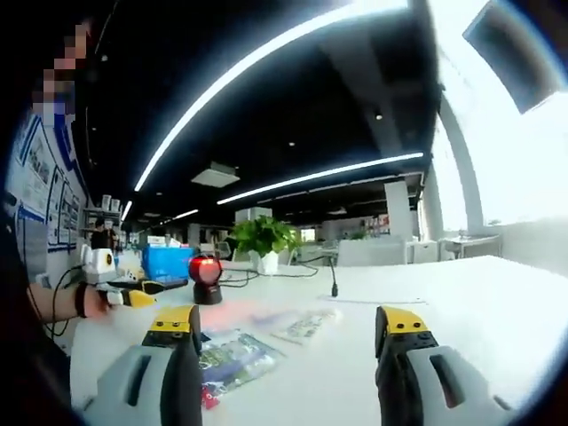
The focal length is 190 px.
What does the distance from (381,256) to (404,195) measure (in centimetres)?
466.1

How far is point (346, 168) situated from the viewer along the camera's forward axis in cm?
393.9

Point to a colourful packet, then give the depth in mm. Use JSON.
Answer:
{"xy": [235, 355], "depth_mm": 184}

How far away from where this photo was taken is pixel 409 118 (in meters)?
2.331

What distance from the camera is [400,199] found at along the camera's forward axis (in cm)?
479.1

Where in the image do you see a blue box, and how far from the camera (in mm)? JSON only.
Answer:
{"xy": [168, 262], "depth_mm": 622}

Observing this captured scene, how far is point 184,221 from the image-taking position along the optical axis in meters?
5.778

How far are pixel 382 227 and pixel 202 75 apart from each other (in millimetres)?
5791

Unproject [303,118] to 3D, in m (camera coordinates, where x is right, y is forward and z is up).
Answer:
(0.113, 2.591, 1.539)

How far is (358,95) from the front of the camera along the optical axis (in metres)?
2.053

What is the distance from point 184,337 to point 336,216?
5.957 metres

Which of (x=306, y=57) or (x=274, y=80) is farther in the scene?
(x=274, y=80)

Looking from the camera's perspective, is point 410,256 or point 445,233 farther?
point 445,233

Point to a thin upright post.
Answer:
(333, 275)

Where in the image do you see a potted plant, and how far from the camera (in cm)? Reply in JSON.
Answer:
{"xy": [262, 240], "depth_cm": 91.6}

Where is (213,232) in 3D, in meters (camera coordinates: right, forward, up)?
(-2.617, 5.585, -0.446)

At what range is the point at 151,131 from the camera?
224.7cm

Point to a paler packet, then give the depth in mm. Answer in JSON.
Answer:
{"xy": [301, 324], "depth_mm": 316}

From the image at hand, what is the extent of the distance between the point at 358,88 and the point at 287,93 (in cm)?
94.3

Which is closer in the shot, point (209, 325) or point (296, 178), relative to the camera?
point (209, 325)

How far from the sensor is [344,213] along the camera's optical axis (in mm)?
5803

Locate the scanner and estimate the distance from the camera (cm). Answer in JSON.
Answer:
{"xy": [204, 277], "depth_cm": 42.4}

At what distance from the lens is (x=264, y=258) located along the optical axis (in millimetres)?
937
